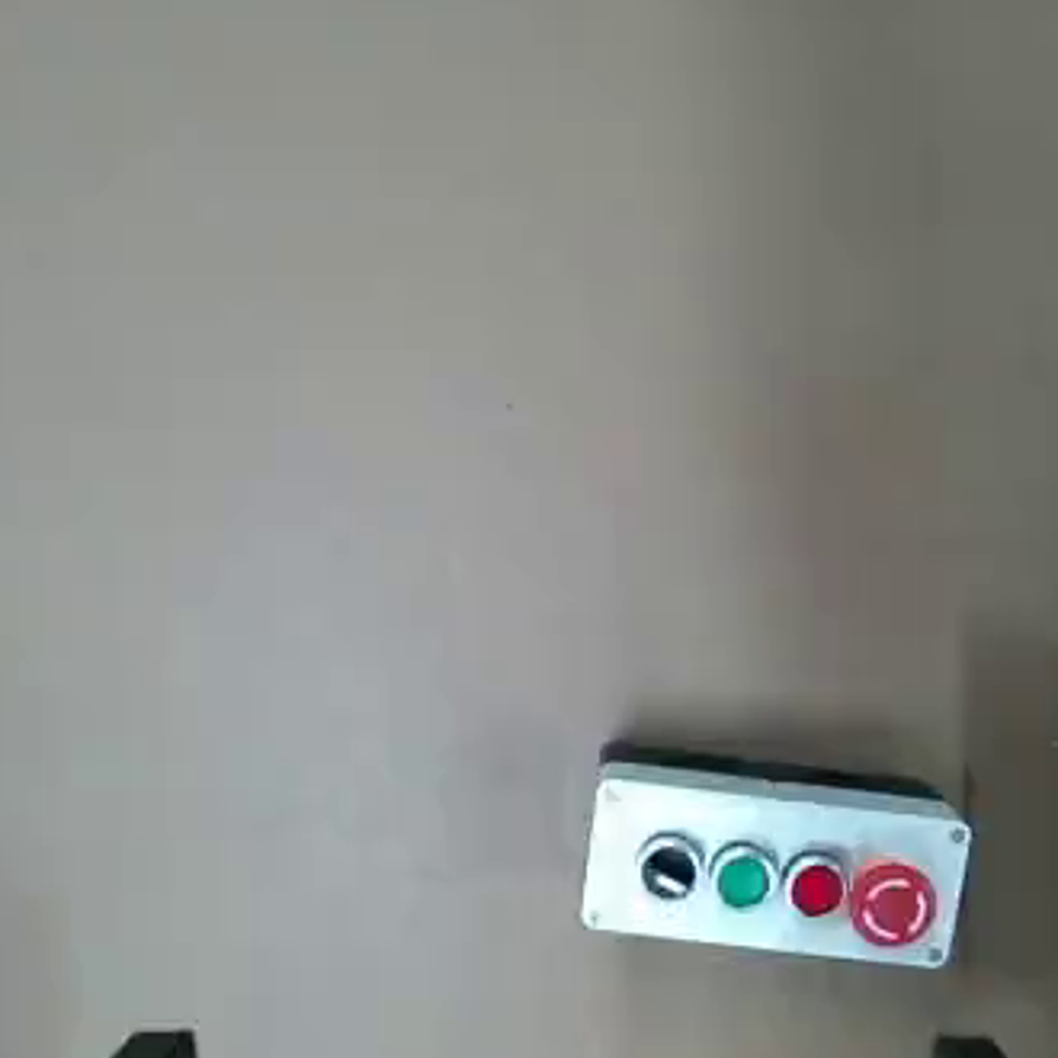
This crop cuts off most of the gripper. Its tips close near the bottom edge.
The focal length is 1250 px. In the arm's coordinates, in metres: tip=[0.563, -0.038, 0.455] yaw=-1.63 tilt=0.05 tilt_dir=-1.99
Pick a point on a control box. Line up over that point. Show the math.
Control box: at (777, 870)
Going straight down, the gripper lands at: (595, 621)
Gap right in the image ~ 0.081 m
Gap up in the image ~ -0.103 m
Image right, in the arm's axes = (cos(yaw), sin(yaw)) = (cos(-1.63), sin(-1.63)) = (-0.059, -0.998)
Image up, in the arm's axes = (-sin(yaw), cos(yaw)) = (0.998, -0.059)
Move = gap right * image right + gap up * image up = 0.081 * (-0.059, -0.998) + (-0.103) * (0.998, -0.059) = (-0.108, -0.075) m
Goal = tip + move = (0.563, -0.038) + (-0.108, -0.075) = (0.455, -0.113) m
Length of the move = sqrt((-0.108)**2 + (-0.075)**2) = 0.131 m
Lined up before moving (within 0.02 m)? 0.131 >= 0.02, so no
